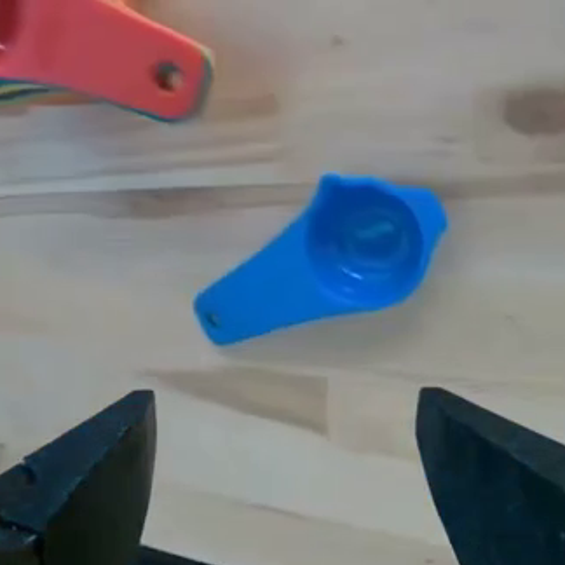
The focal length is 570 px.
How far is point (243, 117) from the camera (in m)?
0.263
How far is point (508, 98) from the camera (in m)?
0.214
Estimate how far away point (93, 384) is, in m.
0.351
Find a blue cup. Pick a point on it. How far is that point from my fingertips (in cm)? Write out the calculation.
Where the fingertips would meet: pixel (293, 411), depth ≈ 10.9 cm
Blue cup: pixel (332, 262), depth ≈ 24.8 cm
Forward = object depth - fingertip depth = 24.8 - 10.9 = 13.9 cm
Right of the fingertips ≈ 3.0 cm
Down from the fingertips ≈ -4.2 cm
Straight-line distance = √(forward² + right² + down²) = √(13.9² + 3.0² + (-4.2)²) = 14.8 cm
